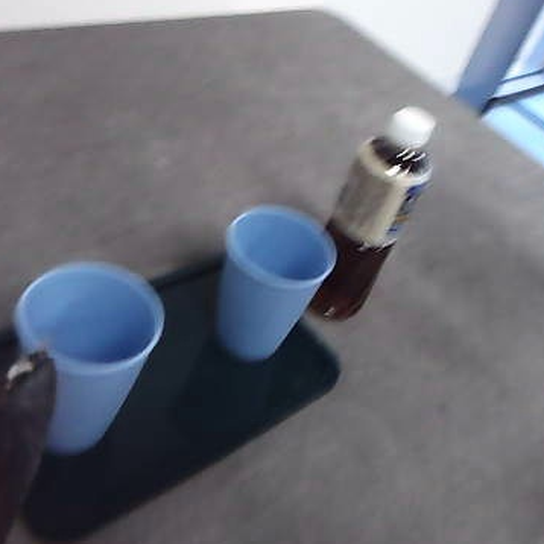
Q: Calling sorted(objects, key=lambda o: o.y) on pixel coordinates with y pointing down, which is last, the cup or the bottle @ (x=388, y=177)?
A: the cup
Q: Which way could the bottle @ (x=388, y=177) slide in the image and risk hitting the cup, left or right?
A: left
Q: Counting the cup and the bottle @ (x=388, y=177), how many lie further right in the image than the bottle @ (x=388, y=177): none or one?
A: none
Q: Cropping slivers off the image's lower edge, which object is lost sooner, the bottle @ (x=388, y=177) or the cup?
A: the cup
